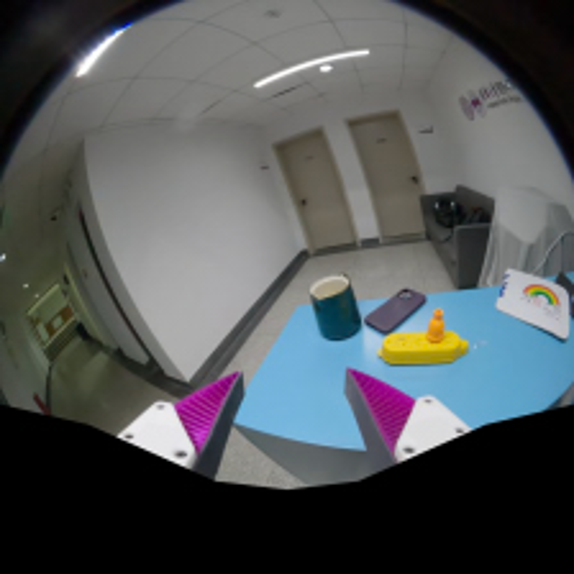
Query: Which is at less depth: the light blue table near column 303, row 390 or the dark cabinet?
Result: The light blue table
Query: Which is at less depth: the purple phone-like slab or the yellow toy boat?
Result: The yellow toy boat
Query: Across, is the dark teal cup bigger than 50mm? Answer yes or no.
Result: Yes
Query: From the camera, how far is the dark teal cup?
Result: Around 448mm
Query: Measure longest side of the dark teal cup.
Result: Around 145mm
